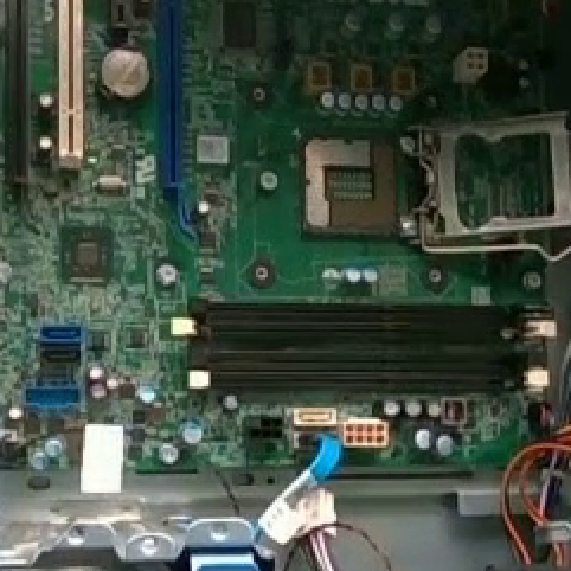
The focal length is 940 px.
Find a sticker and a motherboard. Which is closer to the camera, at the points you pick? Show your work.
Sticker: pixel (100, 475), depth ≈ 31.3 cm
Motherboard: pixel (264, 148), depth ≈ 38.6 cm
Comparison: 31.3 < 38.6
Closer: sticker
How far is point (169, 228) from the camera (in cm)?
38.0
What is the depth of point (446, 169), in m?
0.39
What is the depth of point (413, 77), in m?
0.39
